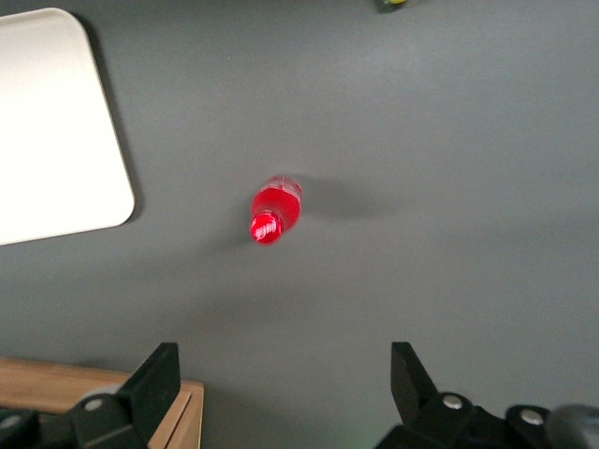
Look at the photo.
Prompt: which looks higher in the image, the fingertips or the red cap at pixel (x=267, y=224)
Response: the red cap at pixel (x=267, y=224)

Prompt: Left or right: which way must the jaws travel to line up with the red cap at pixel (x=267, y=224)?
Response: left

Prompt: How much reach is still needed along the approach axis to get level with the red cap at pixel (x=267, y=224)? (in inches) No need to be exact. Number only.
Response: 6

